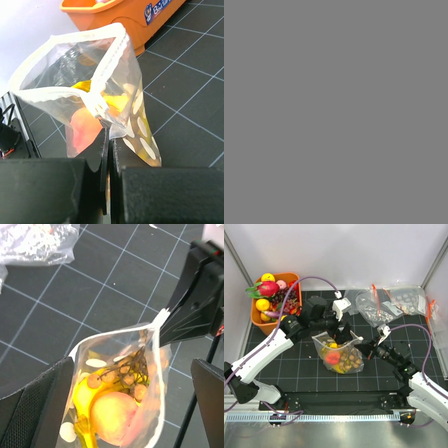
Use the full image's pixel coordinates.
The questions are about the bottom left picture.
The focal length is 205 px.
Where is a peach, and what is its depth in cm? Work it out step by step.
Location: (113, 416)
Edges: (100, 437), (122, 393)
Apparent span = sqrt((122 - 100)^2 + (437 - 393)^2) = 49 px
True span: about 6.9 cm
Depth = focal length * true span / apparent span = 205 * 6.9 / 49 = 28.9 cm
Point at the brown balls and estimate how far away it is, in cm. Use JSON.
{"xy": [126, 375], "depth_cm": 31.5}
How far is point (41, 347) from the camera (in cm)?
42.2
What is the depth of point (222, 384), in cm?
9.7
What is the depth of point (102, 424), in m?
0.29
